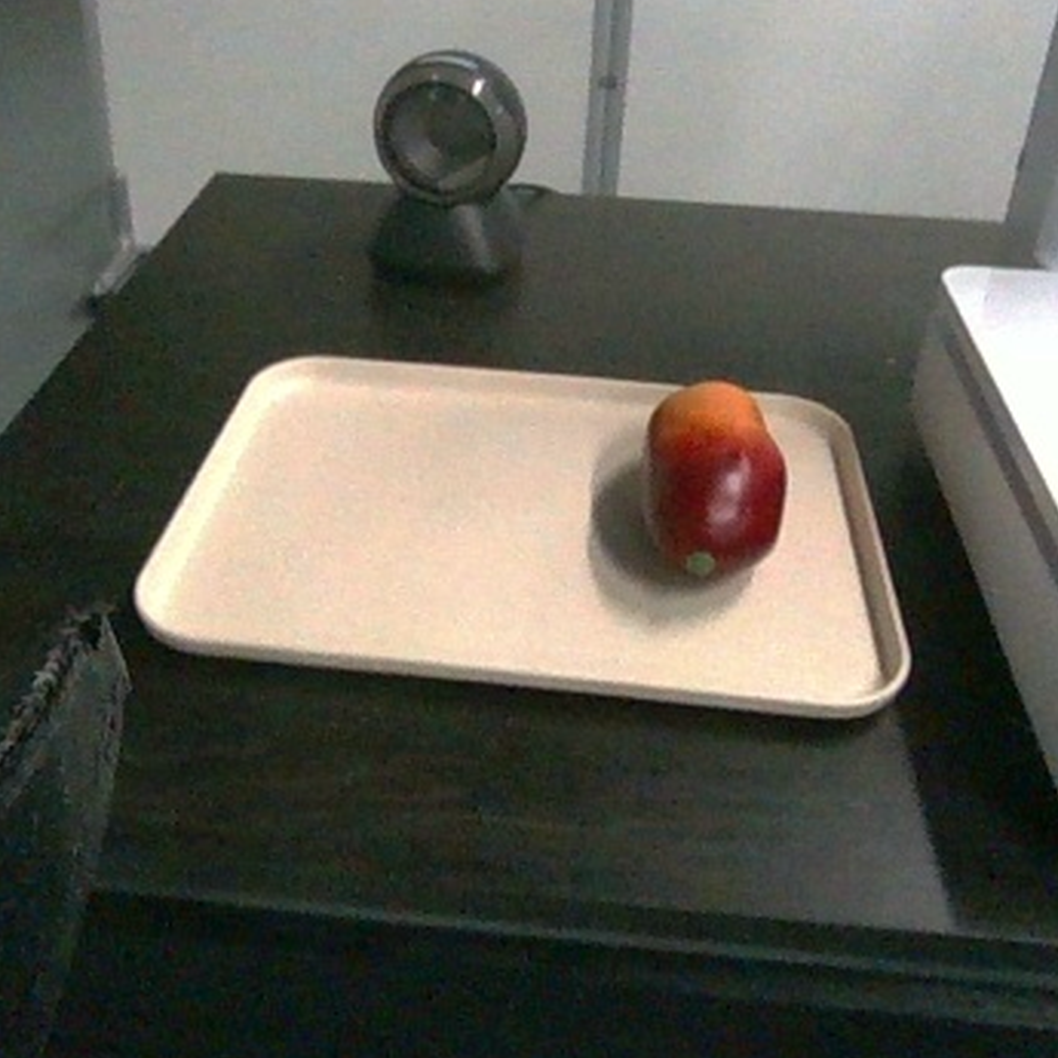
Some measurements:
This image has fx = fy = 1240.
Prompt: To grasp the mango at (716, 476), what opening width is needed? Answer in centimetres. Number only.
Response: 5.7

